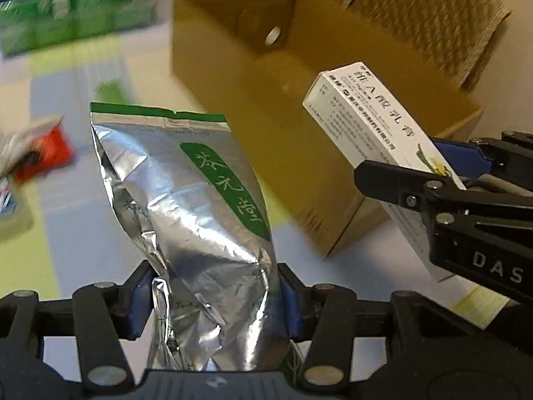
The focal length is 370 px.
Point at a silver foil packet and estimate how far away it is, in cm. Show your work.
Position in the image: (180, 182)
Endpoints: (138, 246), (266, 216)
Apparent size = sqrt((266 - 138)^2 + (246 - 216)^2) = 131 px
Real size: about 5.0 cm
Distance = focal length * real size / apparent size = 370 * 5.0 / 131 = 14.1 cm
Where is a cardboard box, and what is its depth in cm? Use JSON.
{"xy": [247, 77], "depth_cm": 34.7}
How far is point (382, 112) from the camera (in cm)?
17.9
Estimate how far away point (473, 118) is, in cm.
31.7
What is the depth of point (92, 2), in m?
0.512
